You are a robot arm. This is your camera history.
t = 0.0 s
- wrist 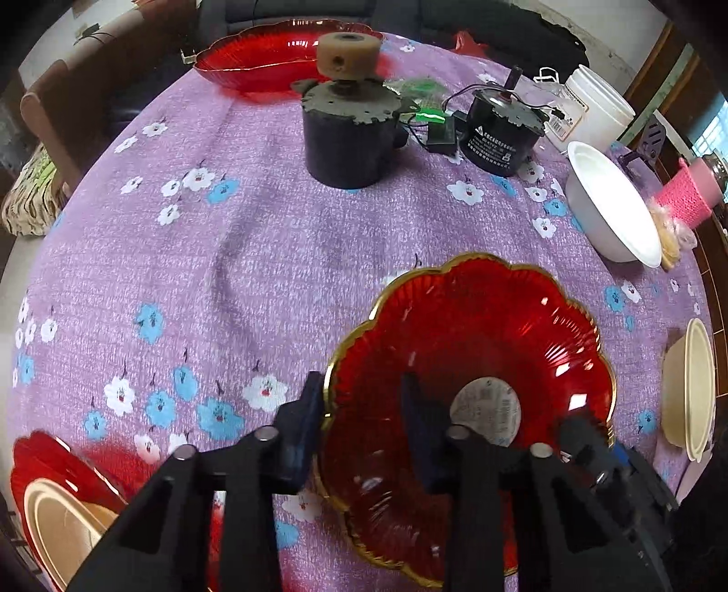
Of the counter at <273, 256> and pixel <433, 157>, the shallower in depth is the counter at <273, 256>.
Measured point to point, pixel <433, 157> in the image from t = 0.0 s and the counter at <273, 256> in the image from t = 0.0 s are 13.7cm apart.
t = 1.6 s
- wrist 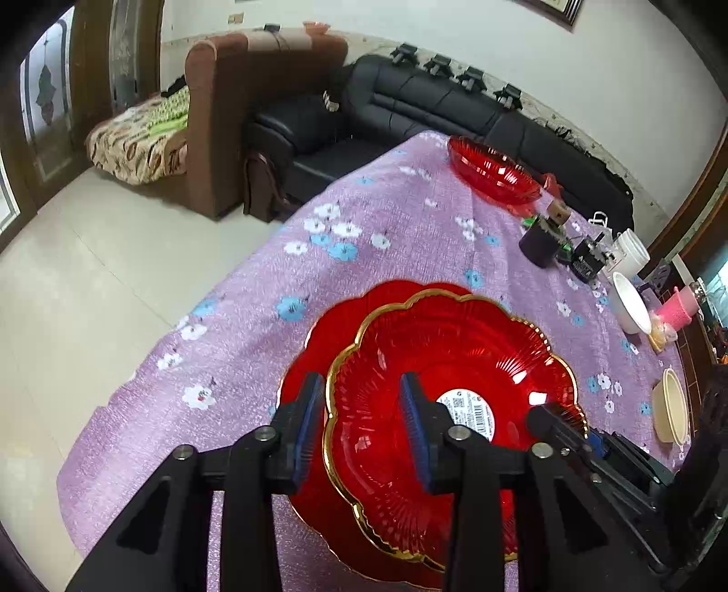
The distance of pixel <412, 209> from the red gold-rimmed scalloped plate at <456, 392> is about 23.3cm.
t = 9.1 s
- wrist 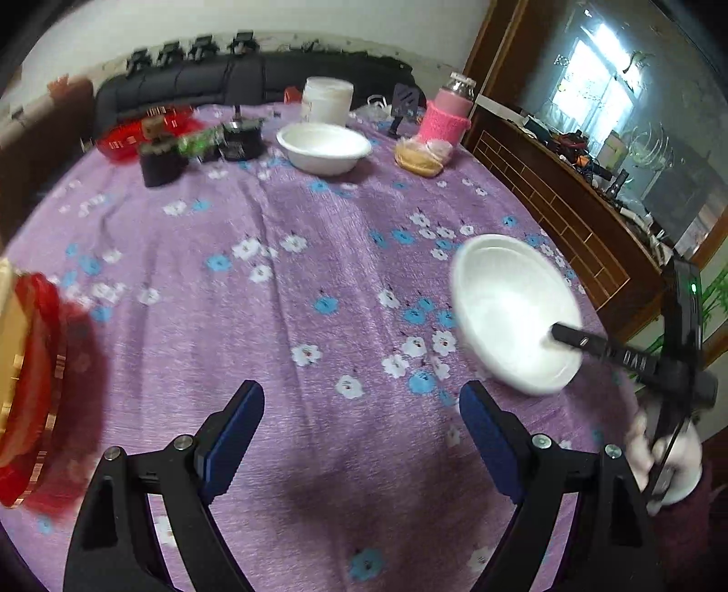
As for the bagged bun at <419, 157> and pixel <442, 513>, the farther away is the bagged bun at <419, 157>.
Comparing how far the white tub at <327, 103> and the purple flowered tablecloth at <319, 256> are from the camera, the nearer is the purple flowered tablecloth.
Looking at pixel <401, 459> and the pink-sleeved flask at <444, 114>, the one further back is the pink-sleeved flask at <444, 114>.
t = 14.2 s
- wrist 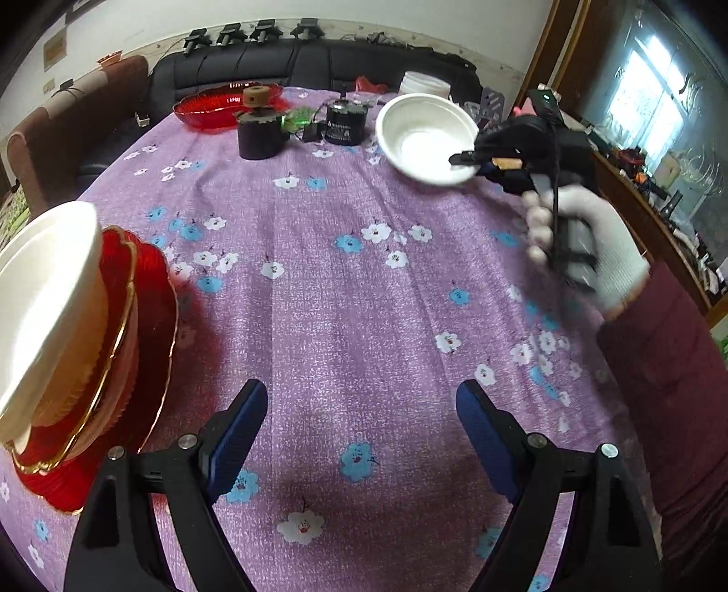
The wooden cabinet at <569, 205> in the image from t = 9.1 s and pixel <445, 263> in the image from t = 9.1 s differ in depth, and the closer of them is pixel <445, 263> in the image from t = 9.1 s.
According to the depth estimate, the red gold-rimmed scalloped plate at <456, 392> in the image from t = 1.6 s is 15.8cm from the camera.
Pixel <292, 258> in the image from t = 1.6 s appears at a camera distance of 23.1cm.
